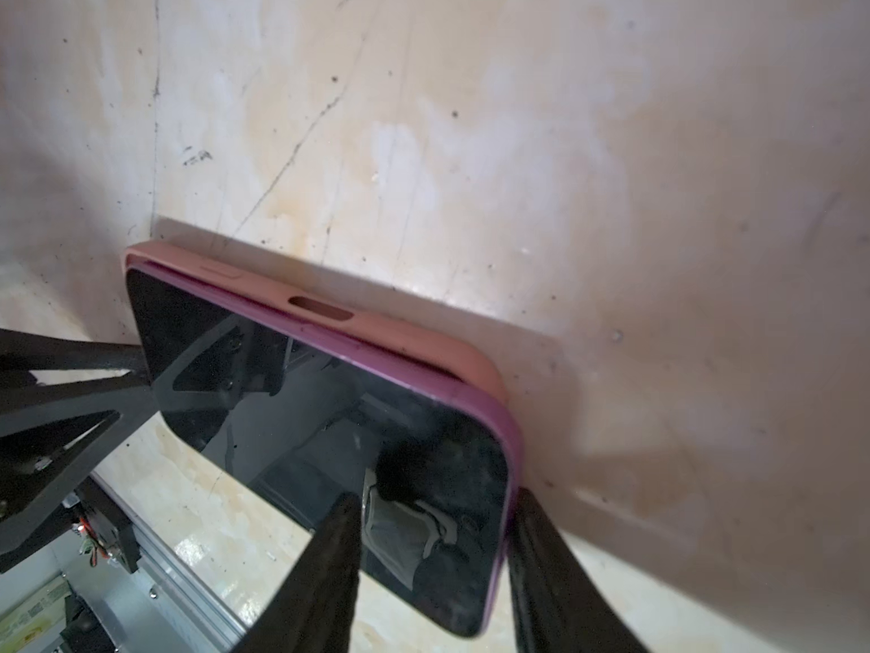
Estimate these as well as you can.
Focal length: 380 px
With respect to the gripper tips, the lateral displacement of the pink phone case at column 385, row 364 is 0.4 inches left.
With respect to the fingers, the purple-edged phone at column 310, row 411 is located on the left.
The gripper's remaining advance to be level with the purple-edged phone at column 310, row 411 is 0.8 inches.
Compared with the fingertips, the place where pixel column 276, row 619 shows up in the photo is lower.
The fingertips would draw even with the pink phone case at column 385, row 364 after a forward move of 0.4 inches.
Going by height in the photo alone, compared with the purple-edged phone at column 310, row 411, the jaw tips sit lower.
